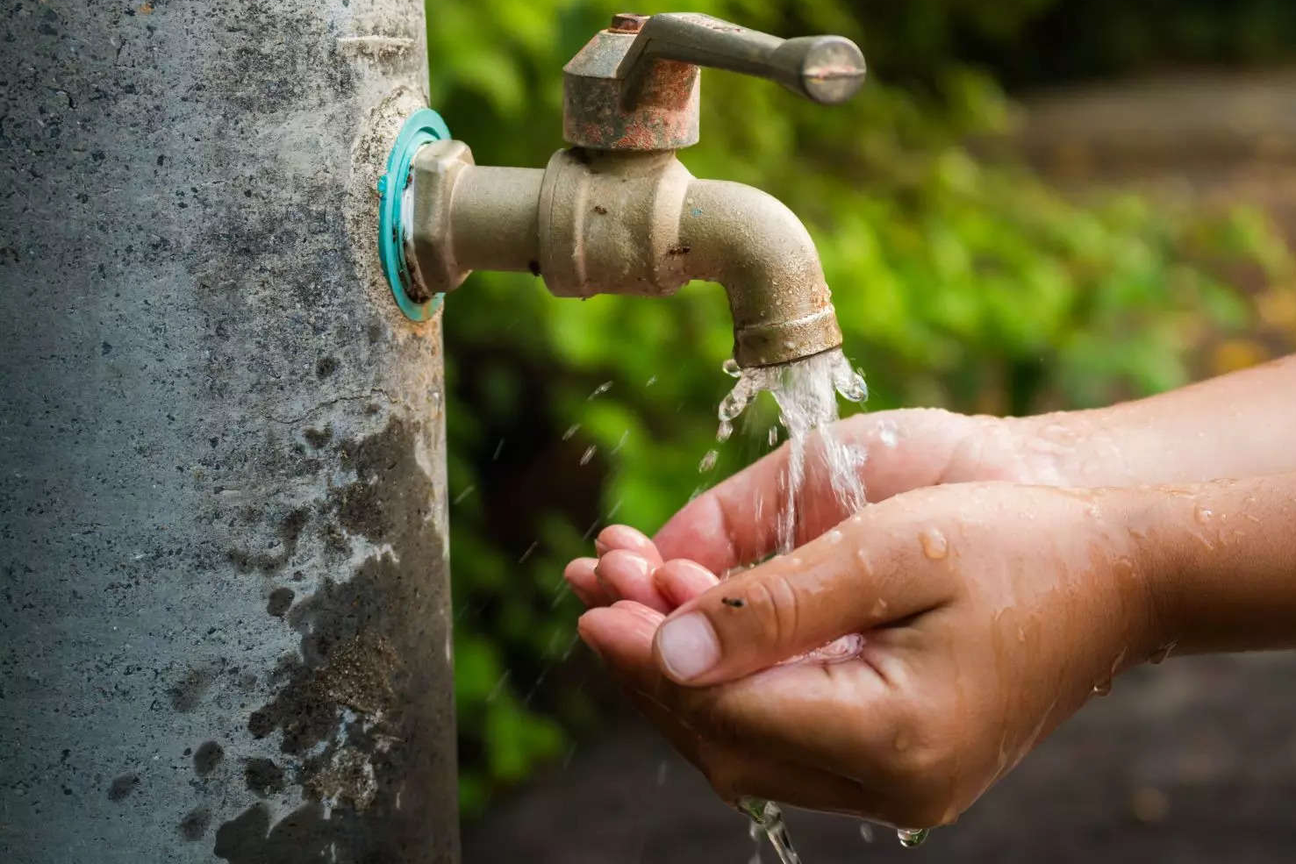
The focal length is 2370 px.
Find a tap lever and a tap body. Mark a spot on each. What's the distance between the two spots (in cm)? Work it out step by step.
Tap lever: at (743, 57), depth ≈ 54.4 cm
Tap body: at (640, 189), depth ≈ 58.5 cm
Gap across the image ≈ 3.8 cm
Depth gap = 58.5 − 54.4 = 4.1 cm
Distance = √(gap across the image² + depth gap²) = √(3.8² + 4.1²) = 5.6 cm
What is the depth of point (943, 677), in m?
0.579
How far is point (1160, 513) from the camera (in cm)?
61.2
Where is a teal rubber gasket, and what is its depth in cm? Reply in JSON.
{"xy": [395, 207], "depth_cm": 56.6}
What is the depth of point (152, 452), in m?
0.539
